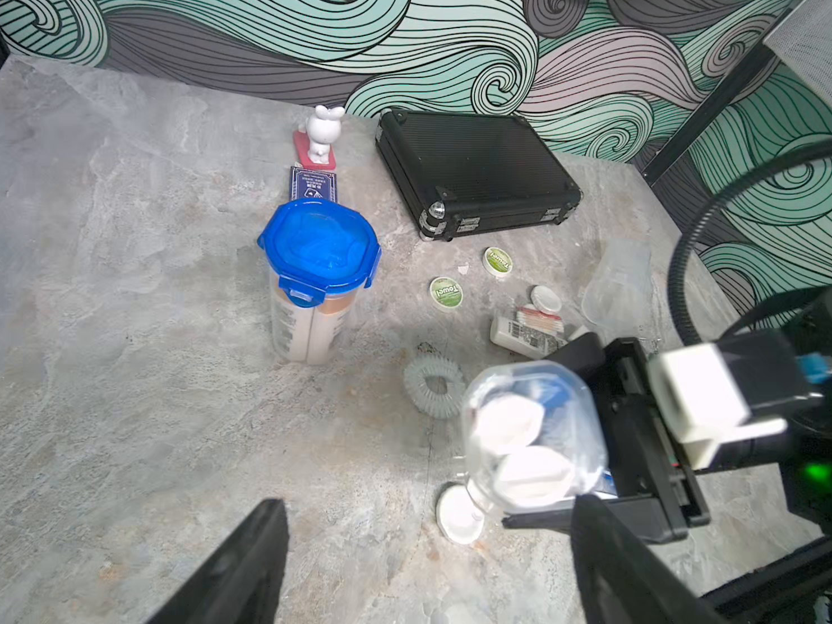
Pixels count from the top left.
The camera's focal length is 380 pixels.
Operator: The blue lid is on the left or the right of the end effector?
Robot: left
Operator: By how much should the gripper move forward to bring its tips level with the blue lid, in cm?
Robot: 21.2
